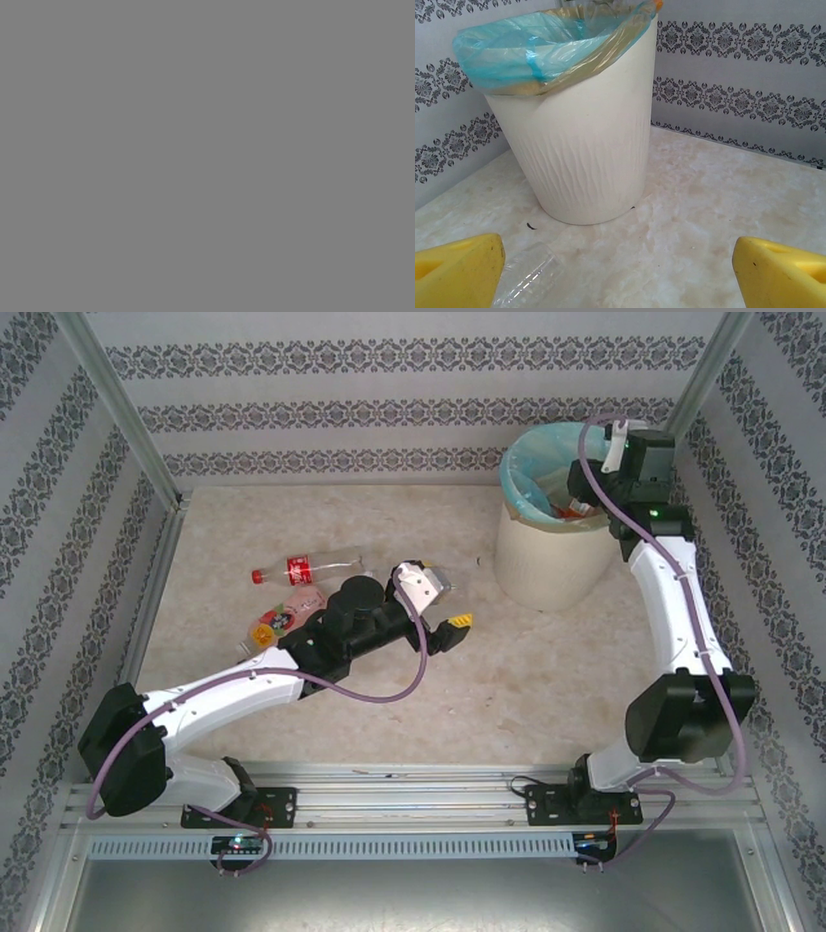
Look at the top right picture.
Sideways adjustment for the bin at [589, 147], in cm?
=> left: 3.6 centimeters
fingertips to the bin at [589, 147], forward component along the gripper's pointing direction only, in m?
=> 0.221 meters
